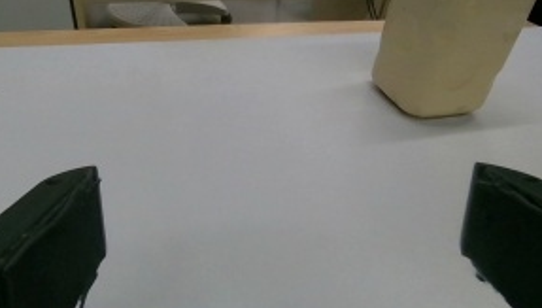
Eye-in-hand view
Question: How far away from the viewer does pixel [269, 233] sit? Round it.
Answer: approximately 24cm

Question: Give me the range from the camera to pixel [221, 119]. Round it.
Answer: approximately 33cm

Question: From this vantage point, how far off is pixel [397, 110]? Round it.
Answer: approximately 37cm

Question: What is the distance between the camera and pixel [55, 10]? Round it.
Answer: approximately 120cm

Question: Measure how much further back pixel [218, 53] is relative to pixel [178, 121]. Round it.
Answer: approximately 11cm

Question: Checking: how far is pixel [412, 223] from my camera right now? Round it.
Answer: approximately 26cm

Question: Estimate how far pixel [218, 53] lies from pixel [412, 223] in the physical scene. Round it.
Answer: approximately 26cm

